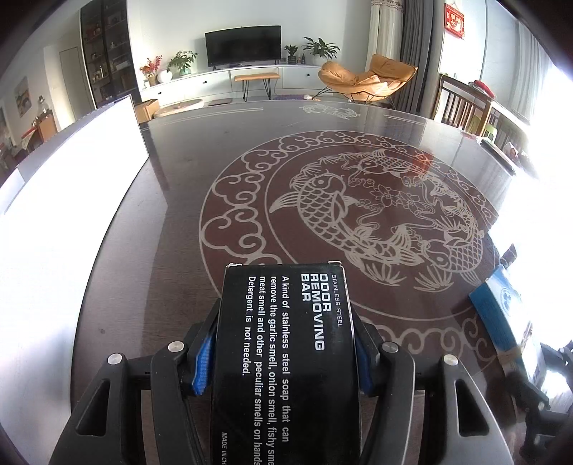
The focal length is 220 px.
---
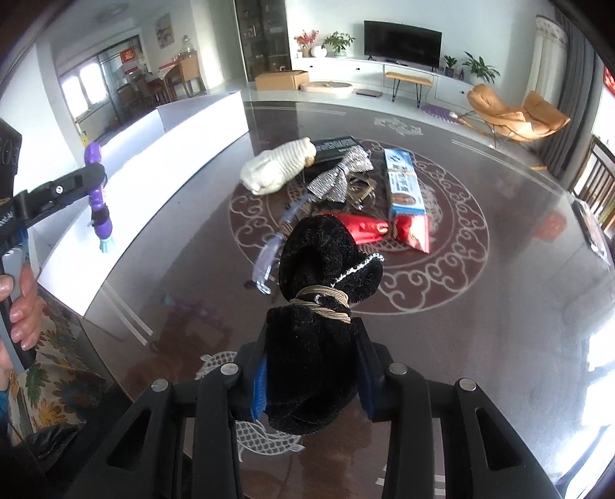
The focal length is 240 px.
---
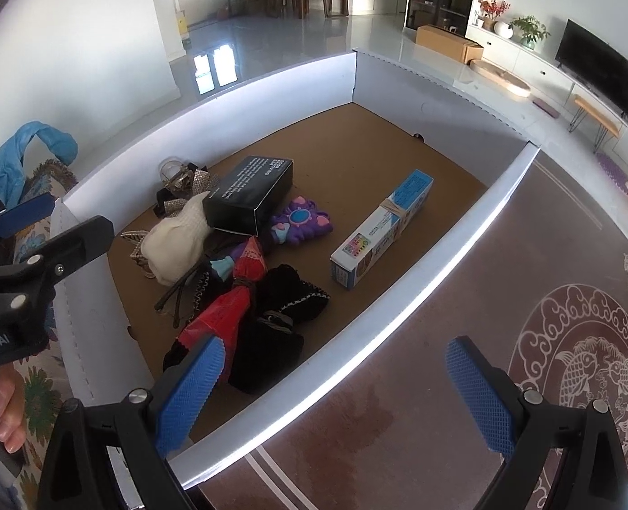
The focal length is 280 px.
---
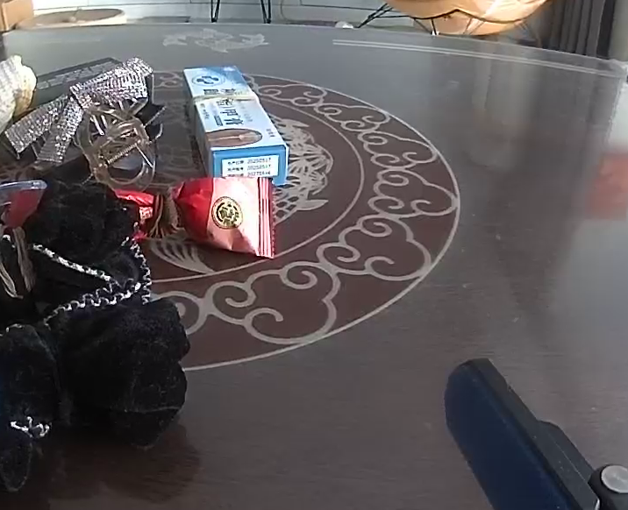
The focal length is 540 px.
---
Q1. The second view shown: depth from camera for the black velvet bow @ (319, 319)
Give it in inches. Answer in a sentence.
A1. The black velvet bow @ (319, 319) lies at roughly 3.8 in from the camera.

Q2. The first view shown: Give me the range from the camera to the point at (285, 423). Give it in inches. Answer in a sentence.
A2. The distance between the lens and the point at (285, 423) is 2.4 in.

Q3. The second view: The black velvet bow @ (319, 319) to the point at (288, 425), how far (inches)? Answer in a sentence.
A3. Between the black velvet bow @ (319, 319) and the point at (288, 425), the distance is 2.1 in.

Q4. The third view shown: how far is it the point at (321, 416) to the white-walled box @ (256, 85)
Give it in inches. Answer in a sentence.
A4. A string stretched from the point at (321, 416) to the white-walled box @ (256, 85) would measure 12.6 in.

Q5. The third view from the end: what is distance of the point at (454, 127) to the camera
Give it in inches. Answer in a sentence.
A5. From the lens, the point at (454, 127) is about 59.1 in away.

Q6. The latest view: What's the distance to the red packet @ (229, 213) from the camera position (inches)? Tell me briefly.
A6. The red packet @ (229, 213) is at a depth of 8.8 in.

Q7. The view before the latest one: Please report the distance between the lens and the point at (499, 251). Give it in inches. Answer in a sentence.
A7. The picture puts the point at (499, 251) at a depth of 9.6 in.

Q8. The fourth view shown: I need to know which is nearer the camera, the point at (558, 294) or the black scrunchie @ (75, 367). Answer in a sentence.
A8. Of the point at (558, 294) and the black scrunchie @ (75, 367), the lower depth value goes to the black scrunchie @ (75, 367).

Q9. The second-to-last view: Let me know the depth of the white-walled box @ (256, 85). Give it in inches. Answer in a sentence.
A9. The distance from the camera to the white-walled box @ (256, 85) is 10.2 in.

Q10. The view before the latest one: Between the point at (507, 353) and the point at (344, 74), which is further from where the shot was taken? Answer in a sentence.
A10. Between the point at (344, 74) and the point at (507, 353), the object deeper in the scene is the point at (344, 74).

